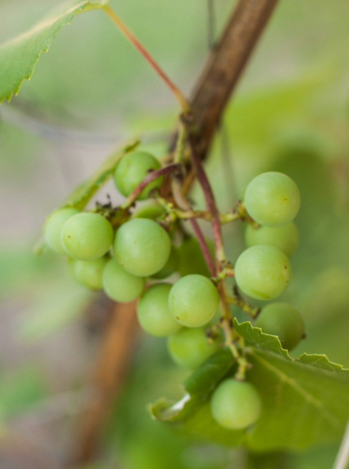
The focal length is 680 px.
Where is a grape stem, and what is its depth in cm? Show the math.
Position in the image: (147, 58)
Edge pixels: (105, 5), (190, 110)
Size in pixels = sqrt((190 - 105)^2 + (110 - 5)^2) = 135 px
Real size ≈ 4.1 cm
Distance = focal length * real size / size in pixels = 680 * 4.1 / 135 = 20.7 cm
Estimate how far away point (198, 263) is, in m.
0.20
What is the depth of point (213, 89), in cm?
22.7
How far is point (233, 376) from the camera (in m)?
0.19
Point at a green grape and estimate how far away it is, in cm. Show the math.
Position in the image: (272, 199)
Edge pixels: (246, 188), (298, 209)
Size in pixels = sqrt((298 - 246)^2 + (209 - 188)^2) = 56 px
Real size ≈ 1.4 cm
Distance = focal length * real size / size in pixels = 680 * 1.4 / 56 = 17.0 cm
